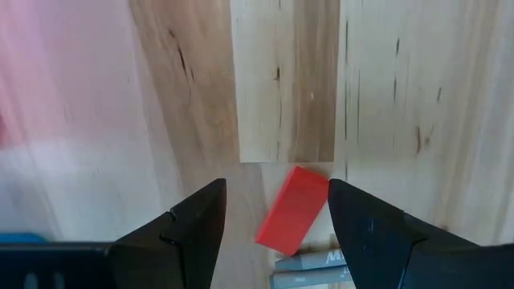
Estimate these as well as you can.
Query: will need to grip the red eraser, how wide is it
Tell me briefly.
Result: Just about 0.8 inches.
